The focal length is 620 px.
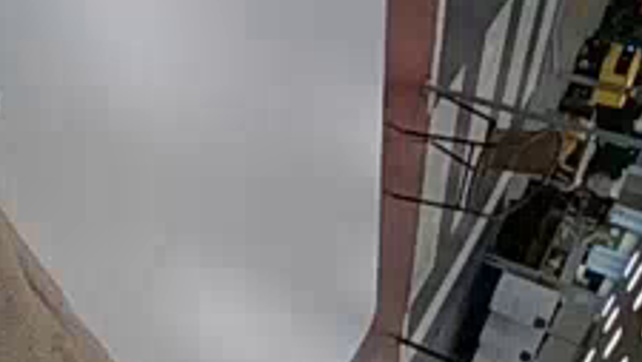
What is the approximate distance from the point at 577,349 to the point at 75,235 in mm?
9081

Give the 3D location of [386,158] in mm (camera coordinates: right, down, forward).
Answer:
(346, -125, 3548)

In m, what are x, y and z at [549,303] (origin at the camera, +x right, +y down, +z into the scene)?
(2.889, 1.595, 8.553)

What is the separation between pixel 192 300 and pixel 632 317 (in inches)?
353.66

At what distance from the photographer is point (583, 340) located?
27.866 feet

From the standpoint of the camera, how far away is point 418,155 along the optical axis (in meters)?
4.026

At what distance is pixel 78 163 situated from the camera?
260 millimetres

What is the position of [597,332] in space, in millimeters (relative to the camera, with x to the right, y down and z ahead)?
(3468, 1942, 8532)

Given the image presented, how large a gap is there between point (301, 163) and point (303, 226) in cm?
7.2

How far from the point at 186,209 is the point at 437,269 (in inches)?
228.56

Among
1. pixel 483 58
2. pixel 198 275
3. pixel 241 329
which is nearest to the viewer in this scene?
pixel 198 275

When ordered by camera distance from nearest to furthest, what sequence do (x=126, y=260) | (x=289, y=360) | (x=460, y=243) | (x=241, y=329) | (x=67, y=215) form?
(x=67, y=215), (x=126, y=260), (x=241, y=329), (x=289, y=360), (x=460, y=243)

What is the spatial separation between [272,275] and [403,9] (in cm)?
269.0

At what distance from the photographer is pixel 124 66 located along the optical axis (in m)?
0.267

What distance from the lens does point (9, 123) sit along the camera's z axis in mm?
220

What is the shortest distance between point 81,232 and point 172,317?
12.2 cm

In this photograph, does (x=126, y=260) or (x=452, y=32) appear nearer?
(x=126, y=260)

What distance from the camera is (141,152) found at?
11.71 inches

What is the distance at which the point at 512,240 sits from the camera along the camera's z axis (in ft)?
28.959

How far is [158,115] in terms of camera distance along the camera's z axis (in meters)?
0.300

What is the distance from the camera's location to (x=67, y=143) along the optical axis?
0.250m

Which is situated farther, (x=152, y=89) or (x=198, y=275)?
(x=198, y=275)
